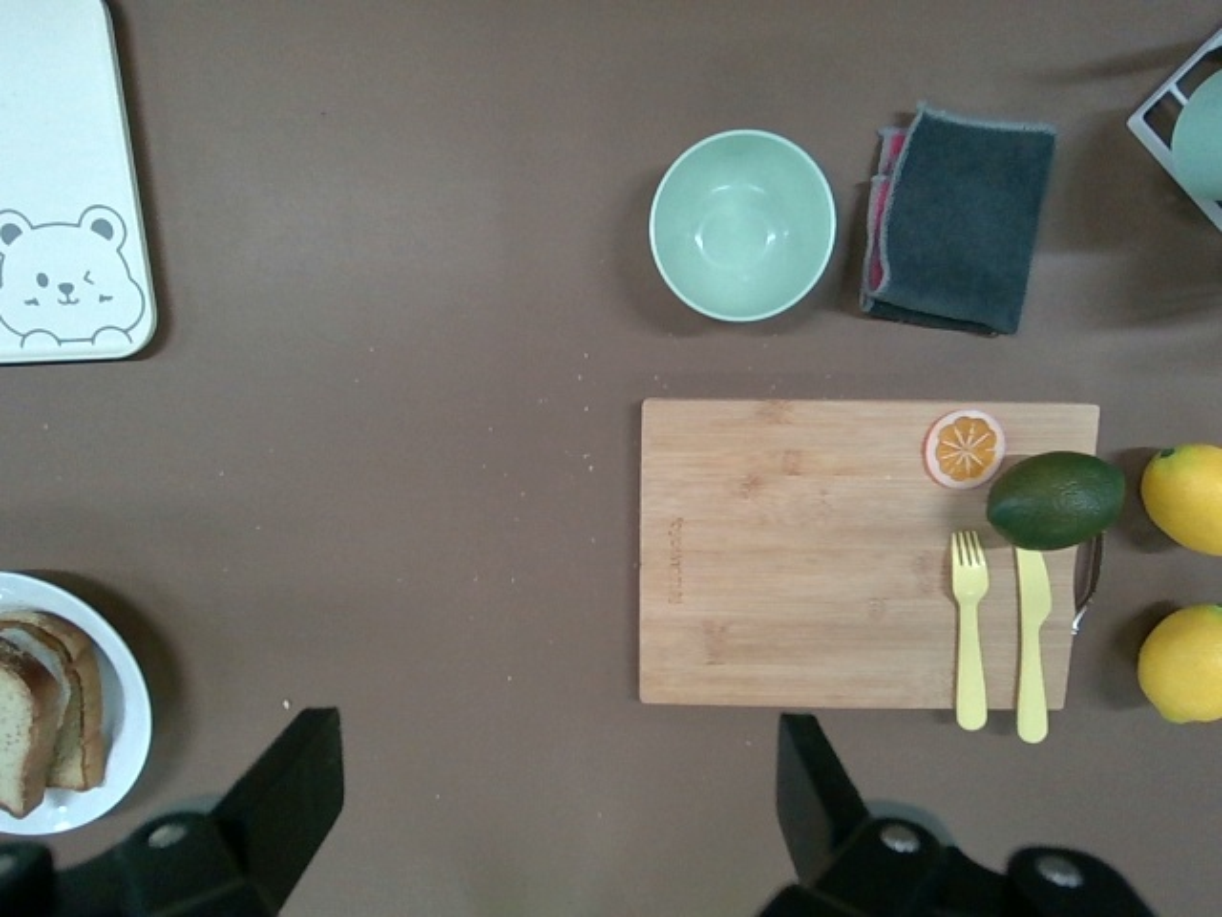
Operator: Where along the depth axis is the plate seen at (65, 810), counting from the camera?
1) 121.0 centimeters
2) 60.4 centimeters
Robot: 2
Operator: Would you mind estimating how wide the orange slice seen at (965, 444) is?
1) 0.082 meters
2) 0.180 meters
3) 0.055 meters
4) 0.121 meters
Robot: 3
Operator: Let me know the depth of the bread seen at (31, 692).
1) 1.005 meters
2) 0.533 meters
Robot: 2
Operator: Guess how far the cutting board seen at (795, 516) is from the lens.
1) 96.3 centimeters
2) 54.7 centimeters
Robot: 2
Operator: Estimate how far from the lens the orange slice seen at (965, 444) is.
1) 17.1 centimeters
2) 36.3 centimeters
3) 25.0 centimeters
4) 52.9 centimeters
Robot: 4
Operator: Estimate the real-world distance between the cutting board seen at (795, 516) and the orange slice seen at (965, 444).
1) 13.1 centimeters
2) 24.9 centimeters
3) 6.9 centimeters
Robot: 1
